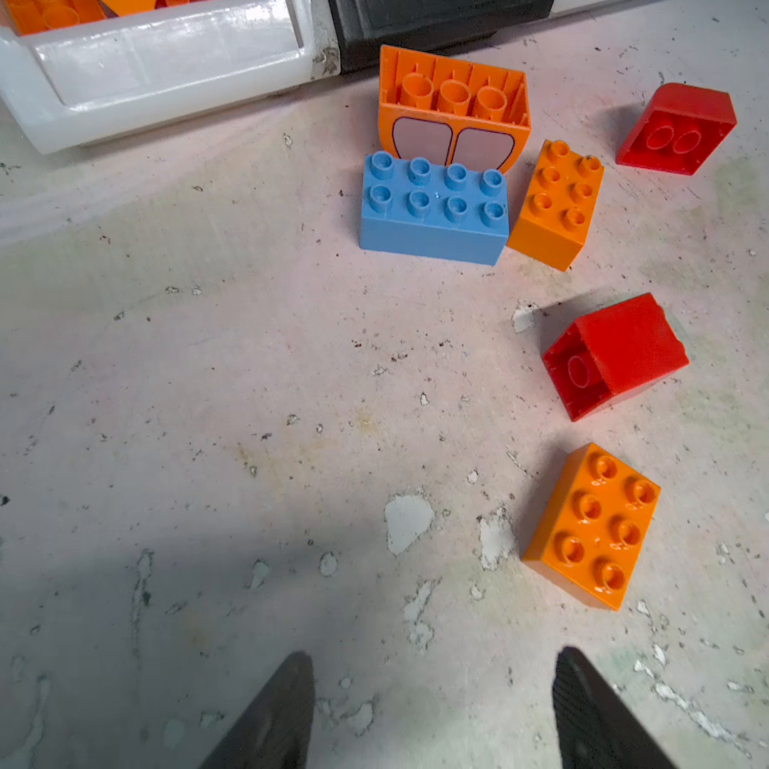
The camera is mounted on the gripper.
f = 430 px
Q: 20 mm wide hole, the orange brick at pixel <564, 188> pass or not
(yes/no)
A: No
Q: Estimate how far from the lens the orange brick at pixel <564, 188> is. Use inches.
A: The camera is 7.9 in from the orange brick at pixel <564, 188>.
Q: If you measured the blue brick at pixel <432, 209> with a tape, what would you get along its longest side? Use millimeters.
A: I'd guess 61 mm.
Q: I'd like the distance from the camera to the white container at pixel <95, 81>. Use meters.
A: Roughly 0.151 m.
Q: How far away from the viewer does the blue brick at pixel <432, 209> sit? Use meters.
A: Roughly 0.183 m.
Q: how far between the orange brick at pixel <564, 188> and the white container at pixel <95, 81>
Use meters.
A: Somewhere around 0.187 m.
